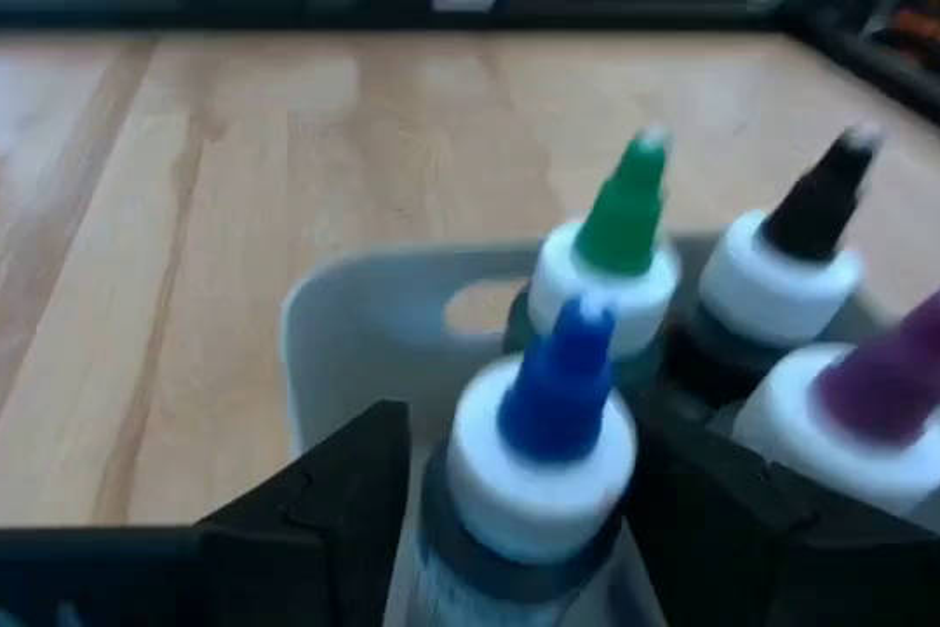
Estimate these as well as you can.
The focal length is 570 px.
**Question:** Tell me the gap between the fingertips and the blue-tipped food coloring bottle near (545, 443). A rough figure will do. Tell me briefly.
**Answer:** 3 cm from the fingertips.

